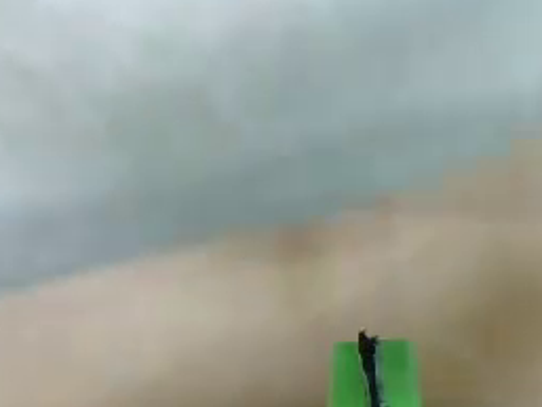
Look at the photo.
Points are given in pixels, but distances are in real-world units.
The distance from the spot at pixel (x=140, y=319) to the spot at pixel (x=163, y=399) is 24 mm.
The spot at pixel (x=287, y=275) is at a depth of 194 mm.
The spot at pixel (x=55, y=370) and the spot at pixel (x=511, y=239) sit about 122 mm from each other.
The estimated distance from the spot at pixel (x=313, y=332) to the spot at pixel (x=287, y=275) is 18 mm.
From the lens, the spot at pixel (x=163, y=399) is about 171 mm away.
